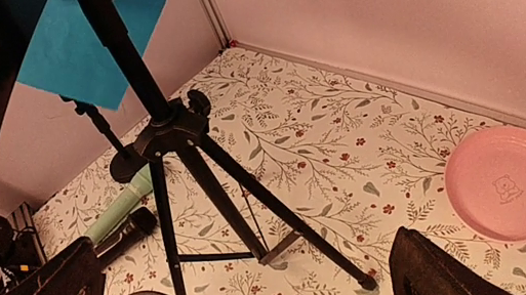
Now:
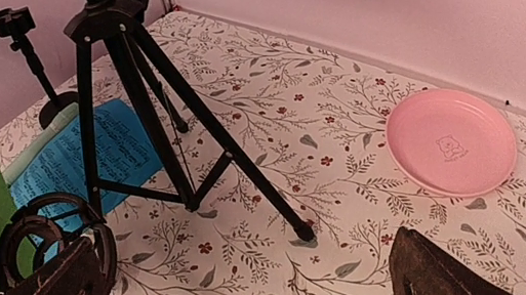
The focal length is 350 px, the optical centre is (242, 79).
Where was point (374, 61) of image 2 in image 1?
[433, 95]
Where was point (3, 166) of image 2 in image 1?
[80, 219]
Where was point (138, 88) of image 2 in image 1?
[210, 181]
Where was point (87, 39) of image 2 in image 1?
[158, 154]
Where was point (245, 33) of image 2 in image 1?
[304, 70]
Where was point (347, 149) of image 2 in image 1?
[407, 195]
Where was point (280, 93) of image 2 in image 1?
[342, 138]
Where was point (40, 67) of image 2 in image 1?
[106, 125]
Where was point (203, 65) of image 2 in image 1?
[265, 109]
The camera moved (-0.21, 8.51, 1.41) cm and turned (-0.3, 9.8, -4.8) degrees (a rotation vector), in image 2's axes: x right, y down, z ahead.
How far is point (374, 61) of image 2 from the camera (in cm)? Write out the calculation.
Match in image 1: (433, 95)
Lens distortion: too large to triangulate
Depth: about 62.6 cm
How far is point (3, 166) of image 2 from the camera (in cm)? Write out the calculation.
Match in image 1: (80, 219)
Lens distortion: too large to triangulate
Depth: about 55.8 cm
